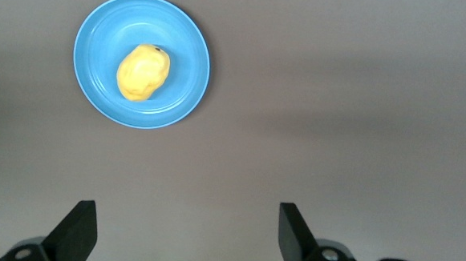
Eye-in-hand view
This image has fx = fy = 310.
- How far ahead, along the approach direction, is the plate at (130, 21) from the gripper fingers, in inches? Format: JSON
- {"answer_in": 12.0}
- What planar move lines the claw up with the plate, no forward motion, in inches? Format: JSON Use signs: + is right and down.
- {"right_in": -4.1, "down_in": -5.3}
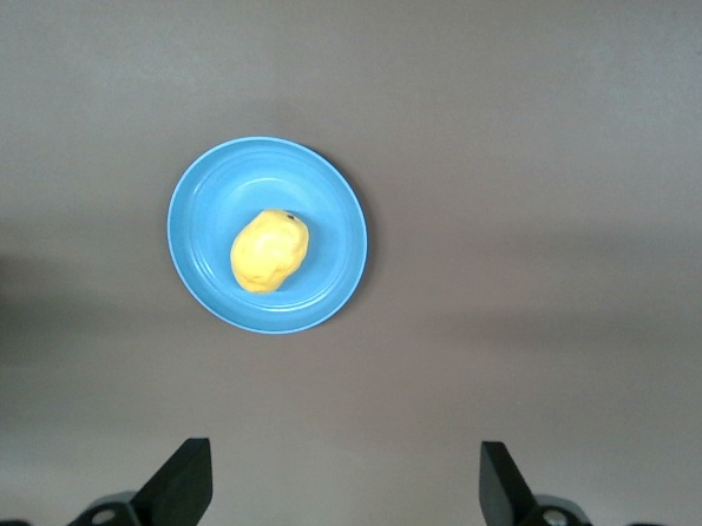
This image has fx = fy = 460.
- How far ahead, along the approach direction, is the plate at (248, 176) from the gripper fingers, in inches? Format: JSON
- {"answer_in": 12.1}
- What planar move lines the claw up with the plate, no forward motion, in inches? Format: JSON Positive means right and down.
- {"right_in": -4.6, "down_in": -5.2}
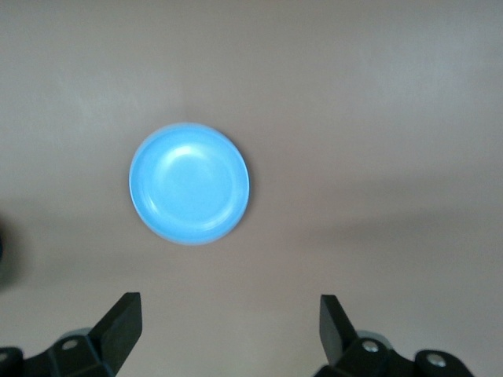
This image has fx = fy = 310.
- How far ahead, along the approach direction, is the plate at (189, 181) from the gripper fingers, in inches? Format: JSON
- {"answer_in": 14.4}
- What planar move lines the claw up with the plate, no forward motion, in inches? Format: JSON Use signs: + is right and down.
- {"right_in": -3.7, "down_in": -1.3}
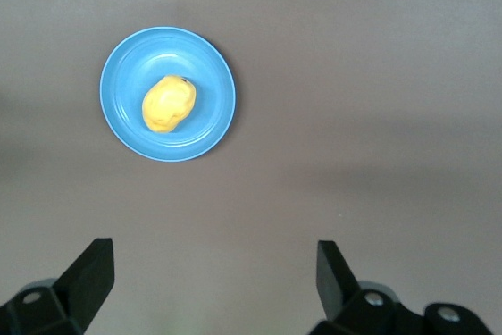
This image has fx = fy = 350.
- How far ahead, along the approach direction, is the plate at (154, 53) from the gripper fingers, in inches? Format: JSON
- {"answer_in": 14.2}
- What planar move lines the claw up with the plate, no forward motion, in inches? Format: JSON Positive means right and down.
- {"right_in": -4.5, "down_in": -4.7}
